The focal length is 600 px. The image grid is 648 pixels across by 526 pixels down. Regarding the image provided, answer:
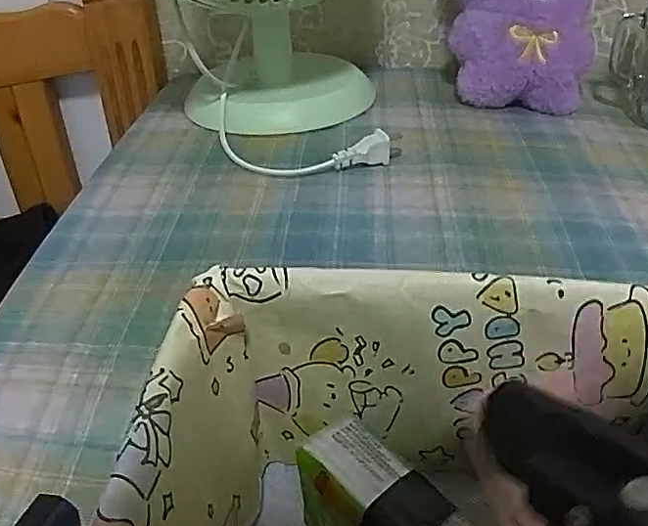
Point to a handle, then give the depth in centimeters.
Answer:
(626,47), 52.4 centimeters

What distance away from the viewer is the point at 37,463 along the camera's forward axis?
0.234 metres

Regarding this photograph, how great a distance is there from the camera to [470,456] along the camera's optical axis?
0.203 meters

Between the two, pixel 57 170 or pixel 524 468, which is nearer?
pixel 524 468

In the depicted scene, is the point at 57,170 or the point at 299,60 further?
the point at 57,170

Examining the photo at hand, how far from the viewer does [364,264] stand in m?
0.344

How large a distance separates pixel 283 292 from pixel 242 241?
197 millimetres

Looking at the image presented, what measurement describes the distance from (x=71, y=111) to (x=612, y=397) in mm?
664

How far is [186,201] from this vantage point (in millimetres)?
409

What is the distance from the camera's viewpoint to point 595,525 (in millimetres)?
69

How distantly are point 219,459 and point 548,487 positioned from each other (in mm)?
112

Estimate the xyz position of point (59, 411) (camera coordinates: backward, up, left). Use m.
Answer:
(-0.259, -0.068, 0.125)

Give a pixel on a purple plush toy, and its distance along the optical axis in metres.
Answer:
[523,10], 0.481 metres

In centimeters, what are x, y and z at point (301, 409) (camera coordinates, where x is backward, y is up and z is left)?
(-20.0, -4.9, 0.7)

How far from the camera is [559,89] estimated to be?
51.0 centimetres

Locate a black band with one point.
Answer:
[400, 523]

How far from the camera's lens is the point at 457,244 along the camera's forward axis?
1.171 ft

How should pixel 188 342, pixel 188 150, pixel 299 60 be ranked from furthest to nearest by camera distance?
pixel 299 60 > pixel 188 150 > pixel 188 342

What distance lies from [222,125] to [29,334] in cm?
25.0

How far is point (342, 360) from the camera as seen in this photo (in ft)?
0.610
